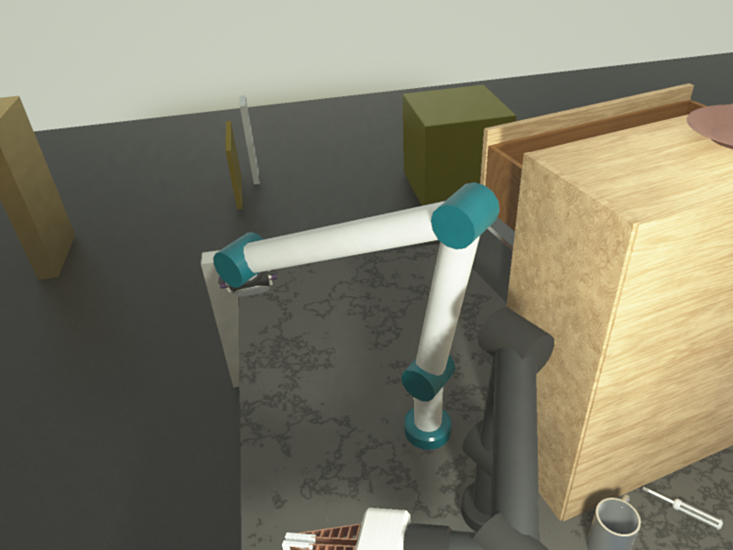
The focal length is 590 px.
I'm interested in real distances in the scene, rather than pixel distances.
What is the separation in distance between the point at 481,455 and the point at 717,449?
1.768 ft

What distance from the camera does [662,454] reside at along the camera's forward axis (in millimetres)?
1060

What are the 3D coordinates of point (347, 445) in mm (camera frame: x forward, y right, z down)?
(1209, -38, 349)

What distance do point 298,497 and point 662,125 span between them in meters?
0.902

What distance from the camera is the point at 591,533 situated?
987mm

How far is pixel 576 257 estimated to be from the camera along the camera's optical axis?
0.809 metres

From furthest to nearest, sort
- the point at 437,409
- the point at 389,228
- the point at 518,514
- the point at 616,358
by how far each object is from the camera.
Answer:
1. the point at 437,409
2. the point at 389,228
3. the point at 616,358
4. the point at 518,514

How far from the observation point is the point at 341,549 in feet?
2.279

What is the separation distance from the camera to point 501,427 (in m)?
0.739

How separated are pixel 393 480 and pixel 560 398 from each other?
0.378m

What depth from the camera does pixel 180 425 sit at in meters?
2.277

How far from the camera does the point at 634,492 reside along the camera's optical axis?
109.1 centimetres

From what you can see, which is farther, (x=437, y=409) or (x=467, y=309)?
(x=467, y=309)

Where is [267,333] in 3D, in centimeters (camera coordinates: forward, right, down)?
(150.3, -25.3, 14.8)

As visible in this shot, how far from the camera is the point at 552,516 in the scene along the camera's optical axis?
106.1 cm

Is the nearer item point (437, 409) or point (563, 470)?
point (563, 470)

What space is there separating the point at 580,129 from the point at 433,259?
2.465ft
